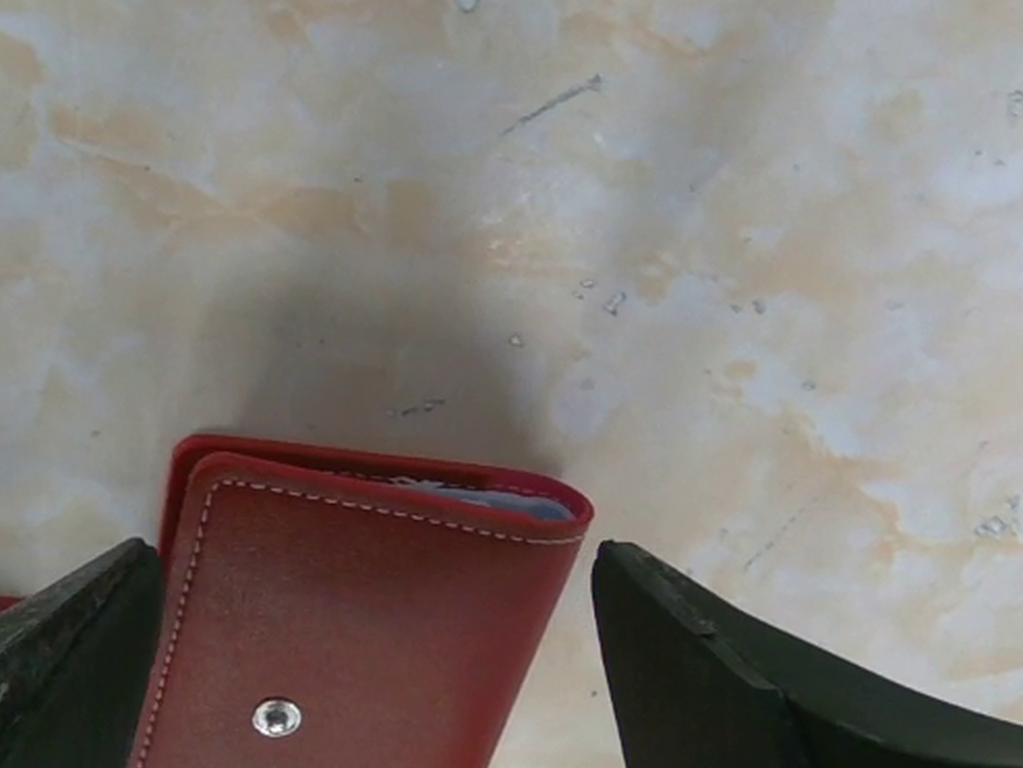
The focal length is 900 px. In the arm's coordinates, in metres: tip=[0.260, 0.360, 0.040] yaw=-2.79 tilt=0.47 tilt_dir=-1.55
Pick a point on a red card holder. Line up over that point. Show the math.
Red card holder: at (363, 591)
Going straight down, the gripper lands at: (380, 553)
Error right in the picture ≈ -0.003 m
Error up in the picture ≈ -0.008 m
Picture right, in the arm's axes = (cos(yaw), sin(yaw)) = (cos(-2.79), sin(-2.79)) = (-0.939, -0.344)
Picture up, in the arm's axes = (-sin(yaw), cos(yaw)) = (0.344, -0.939)
Move = error right · picture right + error up · picture up = -0.003 · (-0.939, -0.344) + (-0.008) · (0.344, -0.939) = (0.000, 0.009) m
Target = tip + move = (0.260, 0.360) + (0.000, 0.009) = (0.260, 0.369) m
Length of the move = √(0.000² + 0.009²) = 0.009 m
Already lined up (within 0.02 m)? 0.009 < 0.02, so yes
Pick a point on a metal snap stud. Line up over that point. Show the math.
Metal snap stud: at (278, 713)
Going straight down, the gripper lands at: (380, 553)
Error right in the picture ≈ -0.019 m
Error up in the picture ≈ -0.034 m
Picture right, in the arm's axes = (cos(yaw), sin(yaw)) = (cos(-2.79), sin(-2.79)) = (-0.939, -0.344)
Picture up, in the arm's axes = (-sin(yaw), cos(yaw)) = (0.344, -0.939)
Move = error right · picture right + error up · picture up = -0.019 · (-0.939, -0.344) + (-0.034) · (0.344, -0.939) = (0.006, 0.038) m
Target = tip + move = (0.260, 0.360) + (0.006, 0.038) = (0.266, 0.398) m
Length of the move = √(0.006² + 0.038²) = 0.038 m
Already lined up (within 0.02 m)? 0.038 ≥ 0.02, so no
